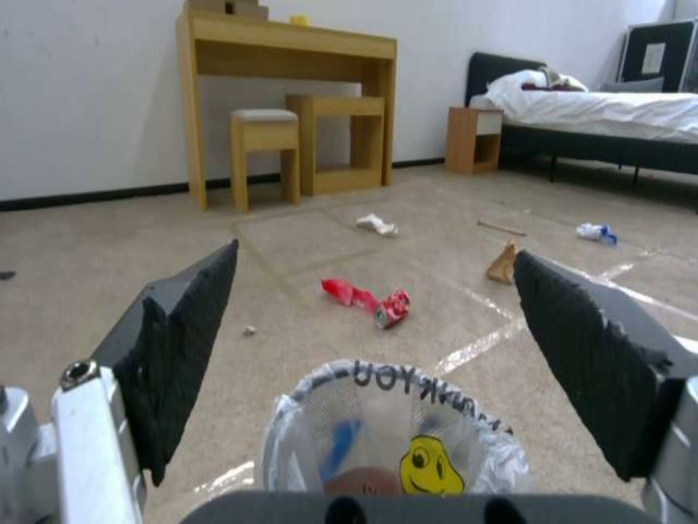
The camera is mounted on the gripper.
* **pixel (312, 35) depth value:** 2.11 m.
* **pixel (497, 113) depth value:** 3.08 m.
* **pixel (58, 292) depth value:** 1.15 m.
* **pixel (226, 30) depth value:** 1.80 m.
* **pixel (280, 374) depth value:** 0.86 m.
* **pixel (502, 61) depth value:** 3.55 m.
